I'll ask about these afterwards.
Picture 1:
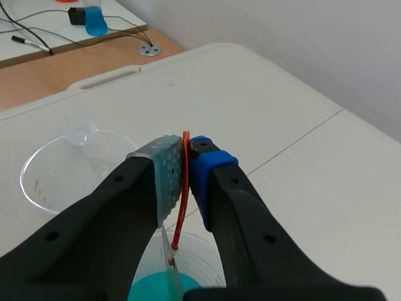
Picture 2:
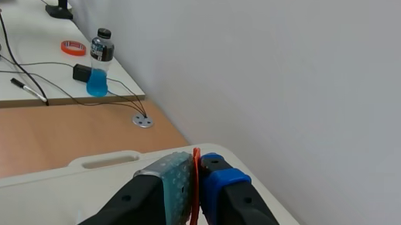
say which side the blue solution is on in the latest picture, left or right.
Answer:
left
